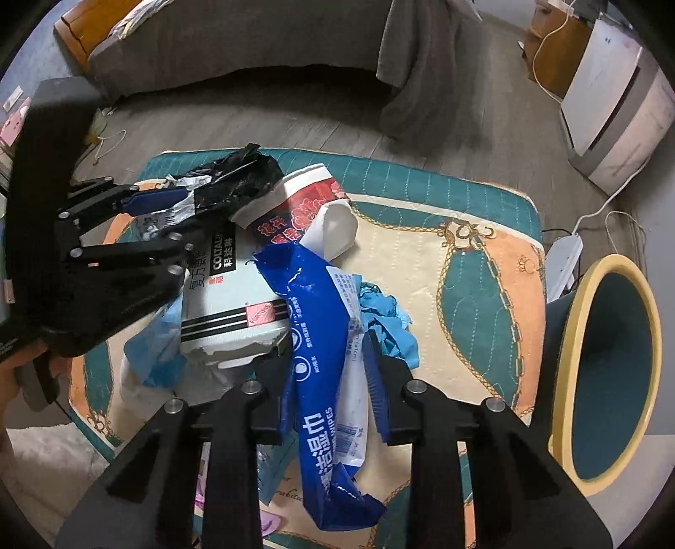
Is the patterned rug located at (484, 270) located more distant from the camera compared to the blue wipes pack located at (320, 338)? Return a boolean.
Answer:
True
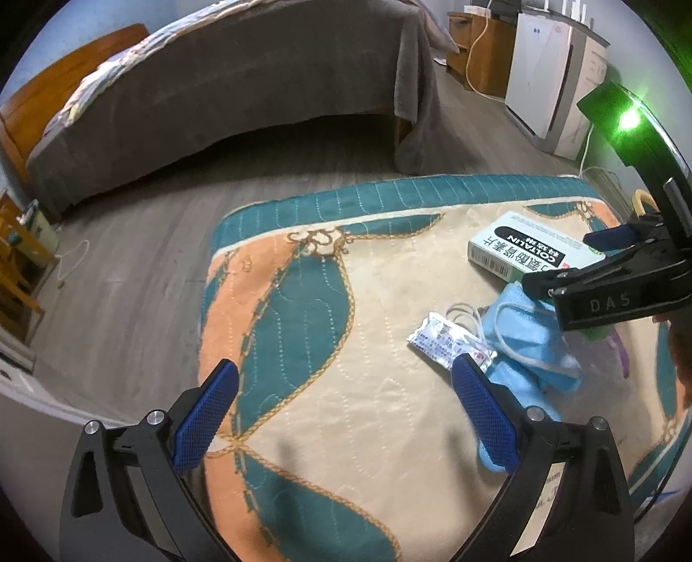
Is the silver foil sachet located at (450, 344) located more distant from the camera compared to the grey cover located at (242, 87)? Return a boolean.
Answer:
False
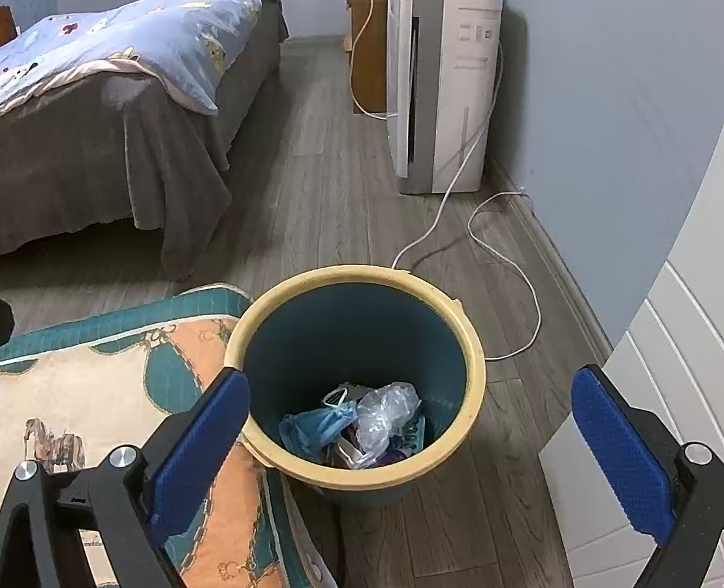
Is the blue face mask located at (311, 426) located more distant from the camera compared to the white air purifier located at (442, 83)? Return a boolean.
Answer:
False
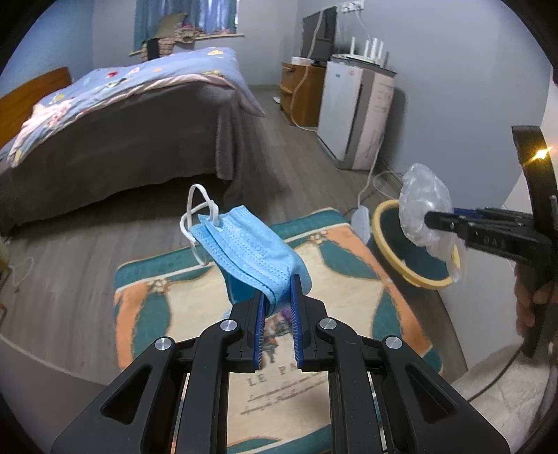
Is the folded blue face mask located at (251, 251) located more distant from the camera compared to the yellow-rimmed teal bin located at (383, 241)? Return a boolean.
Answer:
False
